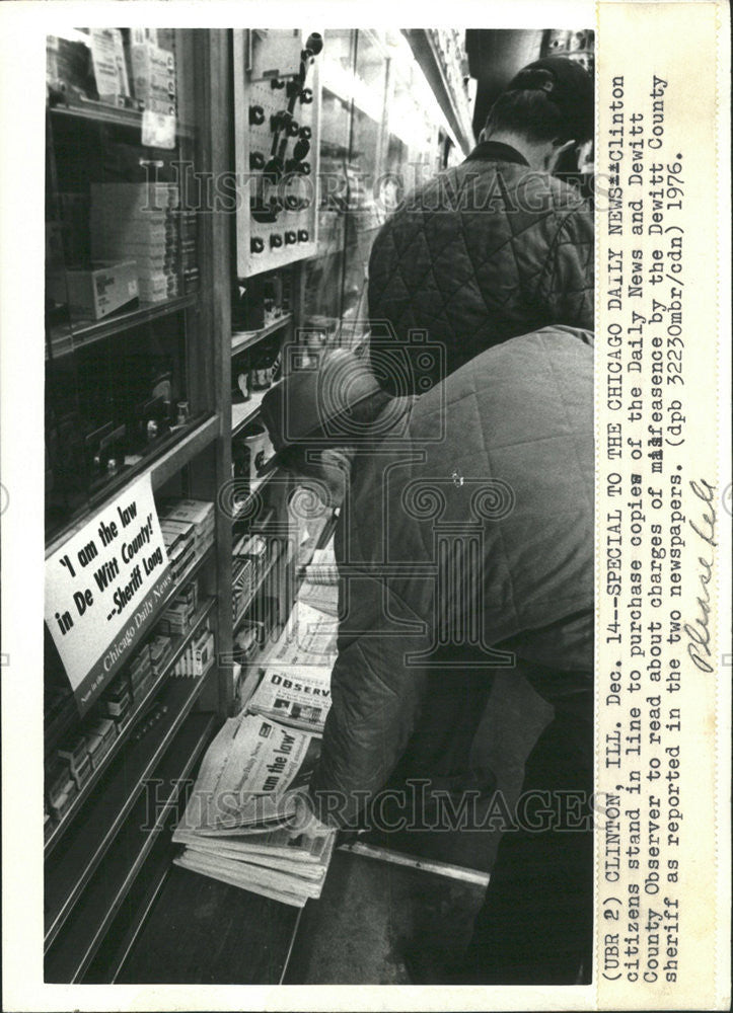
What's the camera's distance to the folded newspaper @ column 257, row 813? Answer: 1633mm
